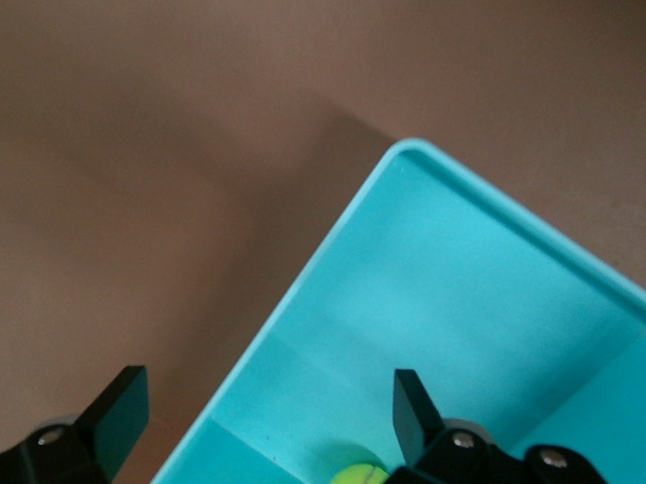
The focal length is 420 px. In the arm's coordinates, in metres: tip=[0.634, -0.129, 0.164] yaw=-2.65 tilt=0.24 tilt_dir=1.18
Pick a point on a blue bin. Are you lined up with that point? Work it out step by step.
Blue bin: at (437, 278)
Where the gripper would land: (324, 251)
Gap right in the picture ~ 0.083 m
Gap up in the picture ~ -0.017 m
Picture right, in the arm's axes = (cos(yaw), sin(yaw)) = (cos(-2.65), sin(-2.65)) = (-0.882, -0.472)
Picture up, in the arm's axes = (-sin(yaw), cos(yaw)) = (0.472, -0.882)
Move = gap right * picture right + gap up * picture up = 0.083 * (-0.882, -0.472) + (-0.017) * (0.472, -0.882) = (-0.081, -0.024) m
Goal = tip + move = (0.634, -0.129) + (-0.081, -0.024) = (0.553, -0.153) m
Length of the move = sqrt((-0.081)**2 + (-0.024)**2) = 0.084 m
Lined up (within 0.02 m)? 0.084 >= 0.02, so no
